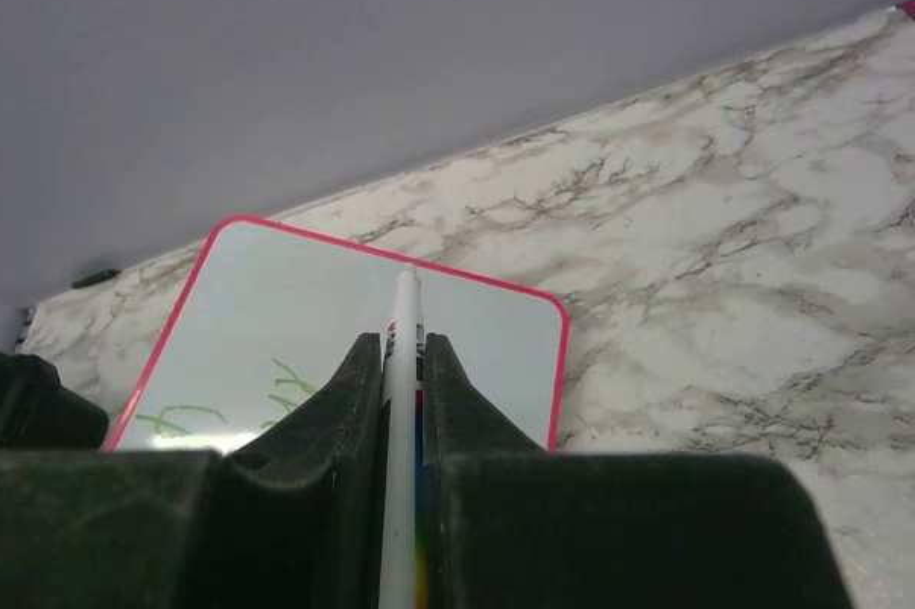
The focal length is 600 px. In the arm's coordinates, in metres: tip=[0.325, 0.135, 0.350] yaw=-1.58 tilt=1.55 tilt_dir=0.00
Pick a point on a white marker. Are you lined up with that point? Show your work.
White marker: at (395, 580)
Where the gripper would land if lowered straight down: (408, 350)
Gap right in the image: about 0.012 m, ignoring height (the point only appears left of the landing spot because of the viewpoint)
Gap up in the image: about -0.059 m
Image right, in the arm's axes = (cos(yaw), sin(yaw)) = (cos(-1.58), sin(-1.58)) = (-0.009, -1.000)
Image up, in the arm's axes = (-sin(yaw), cos(yaw)) = (1.000, -0.009)
Move = gap right * image right + gap up * image up = 0.012 * (-0.009, -1.000) + (-0.059) * (1.000, -0.009) = (-0.059, -0.011) m
Target = tip + move = (0.325, 0.135) + (-0.059, -0.011) = (0.266, 0.124) m
Distance to move = sqrt((-0.059)^2 + (-0.011)^2) = 0.060 m
Lined up (within 0.02 m)? 0.060 >= 0.02, so no
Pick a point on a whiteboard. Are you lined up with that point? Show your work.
Whiteboard: at (274, 306)
Where the gripper would land if lowered straight down: (408, 350)
Gap right in the image: about -0.199 m
Gap up in the image: about 0.189 m
Image right, in the arm's axes = (cos(yaw), sin(yaw)) = (cos(-1.58), sin(-1.58)) = (-0.009, -1.000)
Image up, in the arm's axes = (-sin(yaw), cos(yaw)) = (1.000, -0.009)
Move = gap right * image right + gap up * image up = -0.199 * (-0.009, -1.000) + 0.189 * (1.000, -0.009) = (0.191, 0.197) m
Target = tip + move = (0.325, 0.135) + (0.191, 0.197) = (0.516, 0.332) m
Distance to move = sqrt(0.191^2 + 0.197^2) = 0.274 m
Lined up (within 0.02 m)? 0.274 >= 0.02, so no
